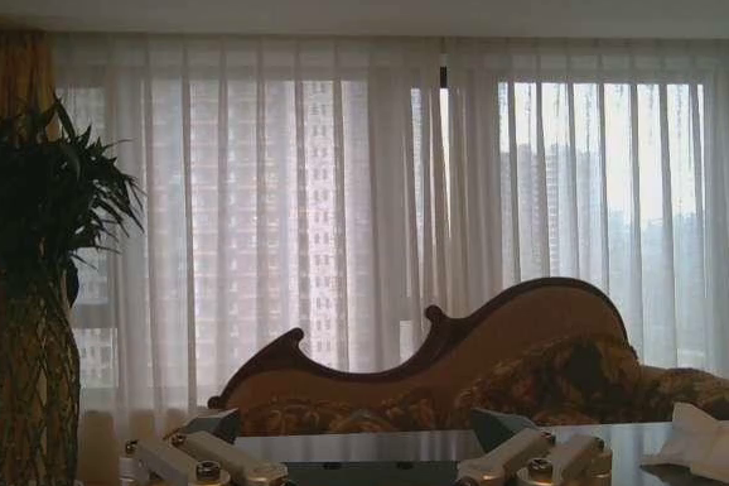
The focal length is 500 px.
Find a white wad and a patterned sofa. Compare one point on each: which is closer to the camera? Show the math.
White wad: at (698, 439), depth ≈ 54.3 cm
Patterned sofa: at (517, 374), depth ≈ 174.3 cm
Compare the depths: 54.3 < 174.3
Closer: white wad
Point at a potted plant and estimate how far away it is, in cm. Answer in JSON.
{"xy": [33, 337], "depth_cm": 171.4}
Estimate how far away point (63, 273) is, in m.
1.82
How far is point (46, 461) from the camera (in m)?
1.71
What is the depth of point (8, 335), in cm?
169.6
